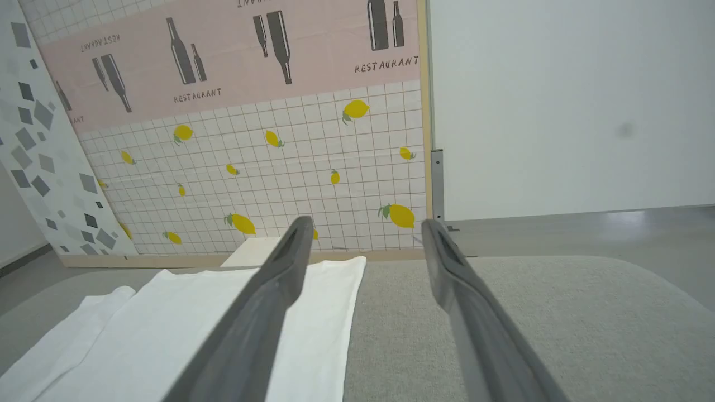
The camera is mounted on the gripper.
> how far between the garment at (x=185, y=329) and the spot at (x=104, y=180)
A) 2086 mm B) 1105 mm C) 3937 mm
B) 1105 mm
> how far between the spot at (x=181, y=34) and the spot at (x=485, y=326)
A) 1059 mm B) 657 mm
A) 1059 mm
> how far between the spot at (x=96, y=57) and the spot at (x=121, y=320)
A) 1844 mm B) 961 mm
B) 961 mm
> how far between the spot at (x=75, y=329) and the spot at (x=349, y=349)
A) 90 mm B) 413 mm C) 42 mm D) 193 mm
B) 413 mm
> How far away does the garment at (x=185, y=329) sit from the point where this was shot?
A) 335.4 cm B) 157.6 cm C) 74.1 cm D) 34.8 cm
D) 34.8 cm
